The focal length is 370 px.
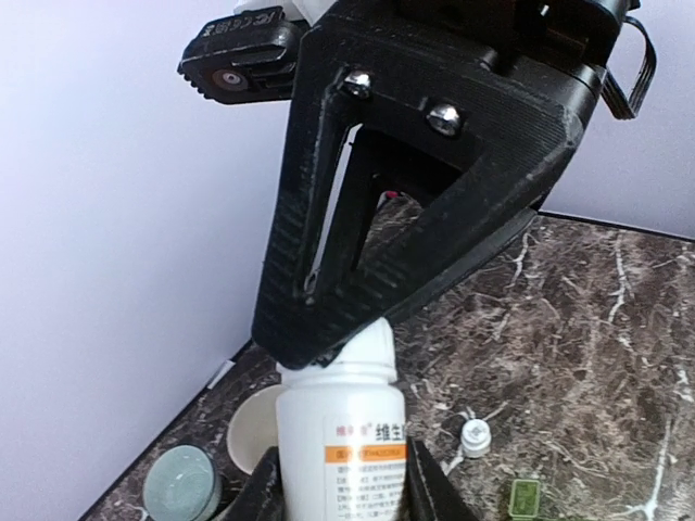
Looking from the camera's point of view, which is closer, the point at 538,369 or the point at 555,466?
the point at 555,466

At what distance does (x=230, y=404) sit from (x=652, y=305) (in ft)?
1.972

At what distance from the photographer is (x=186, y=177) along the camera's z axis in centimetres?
48.9

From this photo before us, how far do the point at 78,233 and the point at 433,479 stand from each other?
0.480 m

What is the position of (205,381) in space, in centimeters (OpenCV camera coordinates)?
(-21.8, 19.7, 56.7)

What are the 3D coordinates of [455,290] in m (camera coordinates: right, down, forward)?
(0.171, 0.041, 0.526)

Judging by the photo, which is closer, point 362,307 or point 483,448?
point 362,307

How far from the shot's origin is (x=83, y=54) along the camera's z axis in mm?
336

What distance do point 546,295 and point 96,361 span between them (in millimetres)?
632

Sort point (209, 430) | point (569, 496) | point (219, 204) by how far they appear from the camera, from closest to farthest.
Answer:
point (569, 496) → point (209, 430) → point (219, 204)

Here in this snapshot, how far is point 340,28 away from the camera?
69 millimetres

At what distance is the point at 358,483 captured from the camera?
0.234 ft

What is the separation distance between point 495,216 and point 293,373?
0.057 metres

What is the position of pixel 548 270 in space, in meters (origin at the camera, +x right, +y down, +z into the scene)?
(0.309, 0.013, 0.488)

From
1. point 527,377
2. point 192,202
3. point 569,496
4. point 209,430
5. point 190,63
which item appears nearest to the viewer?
point 190,63

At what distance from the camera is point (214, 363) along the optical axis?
0.581 m

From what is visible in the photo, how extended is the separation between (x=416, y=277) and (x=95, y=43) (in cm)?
50.5

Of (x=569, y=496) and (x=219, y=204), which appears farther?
(x=219, y=204)

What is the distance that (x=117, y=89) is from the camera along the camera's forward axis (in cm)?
38.4

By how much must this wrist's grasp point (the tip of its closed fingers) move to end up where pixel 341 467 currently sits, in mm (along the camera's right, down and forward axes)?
(-2, -9, -20)

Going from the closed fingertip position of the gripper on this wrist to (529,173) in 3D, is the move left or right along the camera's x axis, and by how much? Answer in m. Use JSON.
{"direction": "right", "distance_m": 0.030}

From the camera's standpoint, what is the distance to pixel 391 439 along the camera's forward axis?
79 mm

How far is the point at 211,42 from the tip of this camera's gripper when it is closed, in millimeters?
144

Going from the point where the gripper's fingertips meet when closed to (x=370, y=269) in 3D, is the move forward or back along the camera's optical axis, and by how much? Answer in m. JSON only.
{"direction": "back", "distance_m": 0.024}

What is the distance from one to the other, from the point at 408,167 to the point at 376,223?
0.612 m

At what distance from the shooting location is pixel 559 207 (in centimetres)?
63.4

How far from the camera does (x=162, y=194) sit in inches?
18.40
